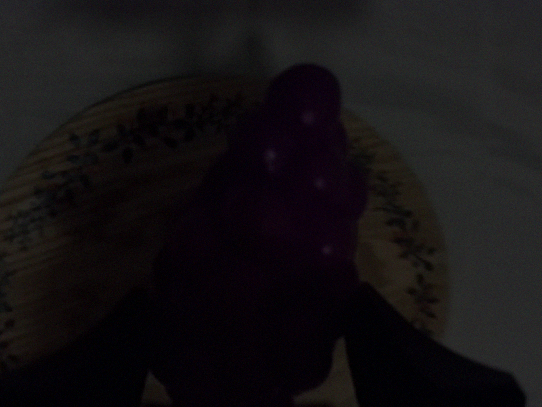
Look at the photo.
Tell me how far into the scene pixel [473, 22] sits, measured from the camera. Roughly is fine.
9 in

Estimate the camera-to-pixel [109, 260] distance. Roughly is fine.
8 in

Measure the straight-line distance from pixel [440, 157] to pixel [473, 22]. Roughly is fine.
4 in

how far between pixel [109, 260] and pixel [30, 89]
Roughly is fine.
4 in

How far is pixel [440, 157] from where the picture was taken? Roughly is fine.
10 in

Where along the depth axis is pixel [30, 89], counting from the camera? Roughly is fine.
7 in

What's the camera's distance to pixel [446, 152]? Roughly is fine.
10 in

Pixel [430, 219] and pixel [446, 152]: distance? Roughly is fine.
2 in

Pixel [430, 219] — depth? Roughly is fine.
10 in

